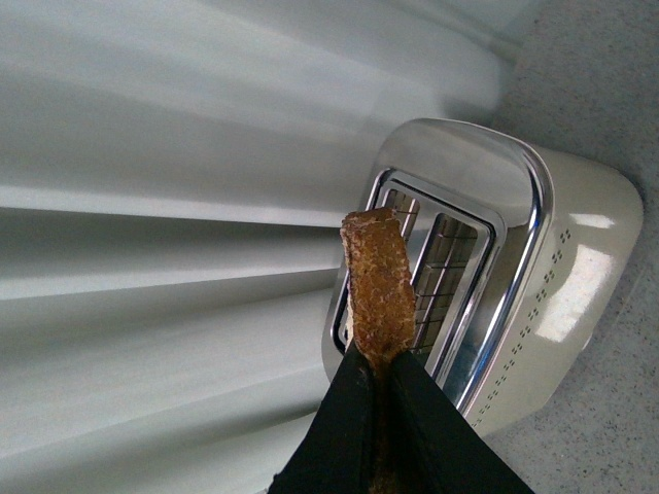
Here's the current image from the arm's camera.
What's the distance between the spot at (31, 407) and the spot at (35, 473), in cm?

12.0cm

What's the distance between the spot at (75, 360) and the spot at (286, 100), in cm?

28.0cm

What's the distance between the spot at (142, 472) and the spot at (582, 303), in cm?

45.5cm

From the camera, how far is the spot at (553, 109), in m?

0.396m

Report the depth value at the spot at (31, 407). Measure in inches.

12.2in

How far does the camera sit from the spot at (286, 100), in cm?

36.8cm

